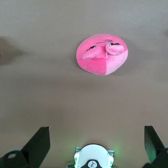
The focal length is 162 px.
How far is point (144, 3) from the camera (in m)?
0.62
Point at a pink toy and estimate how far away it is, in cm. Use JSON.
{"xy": [103, 54], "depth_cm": 51.9}
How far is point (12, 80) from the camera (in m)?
0.70
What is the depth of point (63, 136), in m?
0.76
